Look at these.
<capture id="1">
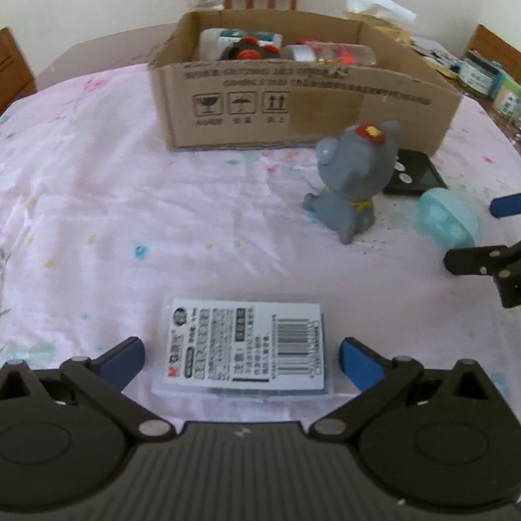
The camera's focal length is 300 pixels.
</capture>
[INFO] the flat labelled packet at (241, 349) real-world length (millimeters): 79
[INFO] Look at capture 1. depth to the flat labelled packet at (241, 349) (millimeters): 142
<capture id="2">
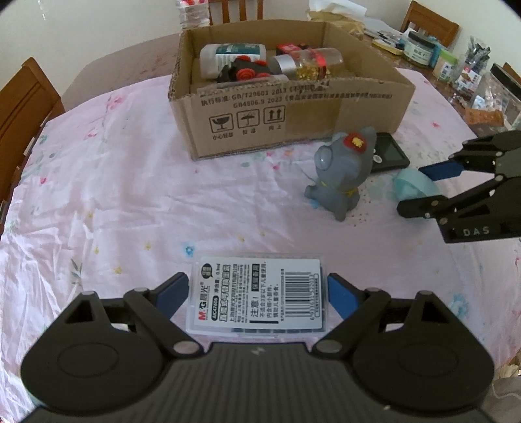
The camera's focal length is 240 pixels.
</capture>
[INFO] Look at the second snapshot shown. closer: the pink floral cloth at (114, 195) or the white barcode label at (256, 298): white barcode label
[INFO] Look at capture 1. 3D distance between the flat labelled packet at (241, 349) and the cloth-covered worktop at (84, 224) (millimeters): 139
